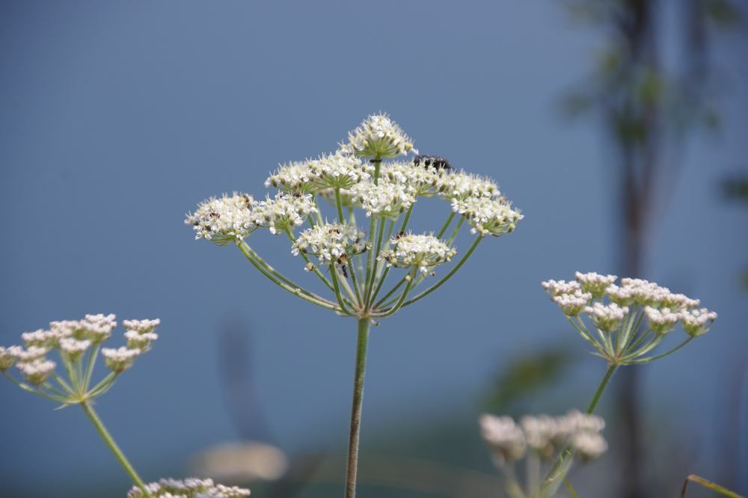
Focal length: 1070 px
Could you work out the distance between the tiny white flower @ column 378, row 138 and pixel column 458, row 192?
approx 2.7 cm
What's the camera's distance to the tiny white flower @ column 378, row 138?
Around 28.2 cm.
Is the white wildflower @ column 487, row 214 less than 10 cm from the camera?
no
Determine whether the white flower umbel @ column 621, row 333 is located at a distance greater than 20 cm from the camera.
yes
Give the depth of pixel column 458, row 192 relative to the camera.
27.3 cm or so.
What's the distance to pixel column 479, row 208 from the camera position?
27.1 cm, roughly.
What depth would a depth sensor at the camera report for pixel column 396, row 197?
26.3 cm.
camera to pixel column 651, row 300 distance pls
26.6 cm from the camera.
